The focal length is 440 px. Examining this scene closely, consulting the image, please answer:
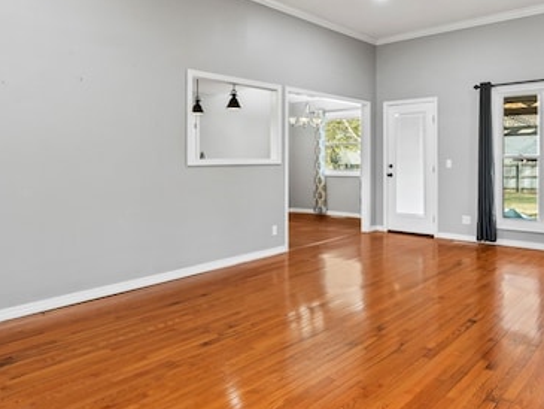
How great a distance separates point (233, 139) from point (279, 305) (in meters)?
3.09

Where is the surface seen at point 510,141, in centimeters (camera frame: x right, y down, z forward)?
(336, -88, 574)

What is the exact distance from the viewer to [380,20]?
598 centimetres

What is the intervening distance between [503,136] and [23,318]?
19.1 ft

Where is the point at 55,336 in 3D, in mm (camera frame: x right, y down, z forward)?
(-1483, 903, 3438)

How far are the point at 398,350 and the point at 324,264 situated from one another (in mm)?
2349

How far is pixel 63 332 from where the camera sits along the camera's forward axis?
351cm

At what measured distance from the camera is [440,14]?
5604mm

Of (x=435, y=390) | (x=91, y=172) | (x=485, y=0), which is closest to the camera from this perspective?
(x=435, y=390)

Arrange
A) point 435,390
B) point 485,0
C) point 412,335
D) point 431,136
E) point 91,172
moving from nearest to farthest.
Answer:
point 435,390 → point 412,335 → point 91,172 → point 485,0 → point 431,136

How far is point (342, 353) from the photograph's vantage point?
287 centimetres

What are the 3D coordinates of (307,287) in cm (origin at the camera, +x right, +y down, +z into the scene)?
(37, 78, 432)

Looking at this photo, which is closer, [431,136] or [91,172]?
[91,172]

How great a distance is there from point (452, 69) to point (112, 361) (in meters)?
5.68

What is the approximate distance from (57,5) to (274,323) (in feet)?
10.3

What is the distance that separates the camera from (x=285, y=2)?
17.7ft

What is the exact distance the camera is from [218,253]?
16.8 feet

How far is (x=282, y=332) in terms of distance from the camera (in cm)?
326

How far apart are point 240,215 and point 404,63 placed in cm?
374

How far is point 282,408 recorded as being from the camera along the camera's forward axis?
231cm

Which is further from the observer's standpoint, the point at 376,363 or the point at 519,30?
the point at 519,30

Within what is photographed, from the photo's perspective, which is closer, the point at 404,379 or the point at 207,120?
the point at 404,379

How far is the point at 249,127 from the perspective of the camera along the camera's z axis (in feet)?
20.7
